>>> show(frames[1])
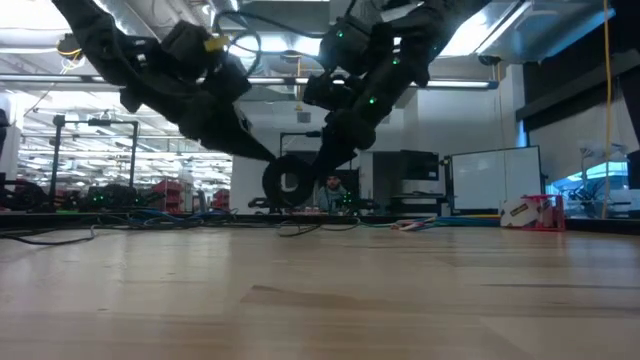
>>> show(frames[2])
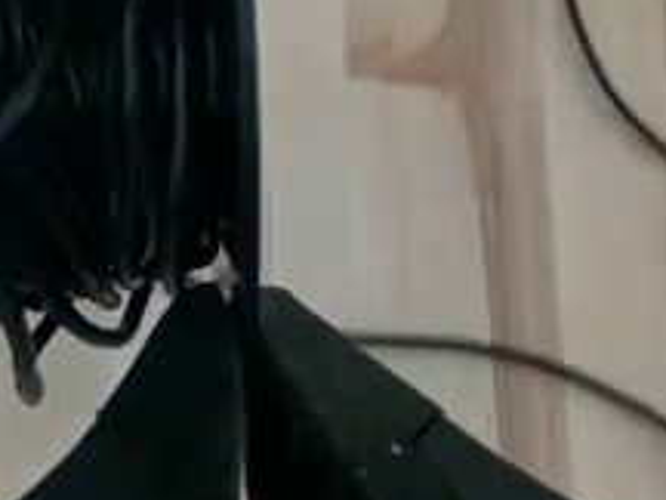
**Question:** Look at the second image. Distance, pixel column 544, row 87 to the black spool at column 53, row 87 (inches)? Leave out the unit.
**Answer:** 5.5

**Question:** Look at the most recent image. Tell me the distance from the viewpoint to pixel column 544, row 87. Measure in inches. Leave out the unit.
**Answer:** 8.6

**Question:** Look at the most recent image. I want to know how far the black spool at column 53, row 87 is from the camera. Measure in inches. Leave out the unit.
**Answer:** 3.8

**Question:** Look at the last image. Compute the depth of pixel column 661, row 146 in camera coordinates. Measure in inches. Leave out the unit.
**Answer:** 8.8

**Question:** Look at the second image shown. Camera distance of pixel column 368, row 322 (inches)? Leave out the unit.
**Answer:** 7.6

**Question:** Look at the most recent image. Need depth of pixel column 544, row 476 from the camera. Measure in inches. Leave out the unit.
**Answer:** 7.8

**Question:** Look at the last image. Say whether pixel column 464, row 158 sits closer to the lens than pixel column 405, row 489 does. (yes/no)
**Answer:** No.

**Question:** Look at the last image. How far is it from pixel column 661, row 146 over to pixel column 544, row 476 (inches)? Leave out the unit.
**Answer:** 2.9

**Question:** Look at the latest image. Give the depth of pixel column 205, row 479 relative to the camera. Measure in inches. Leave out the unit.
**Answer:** 2.6

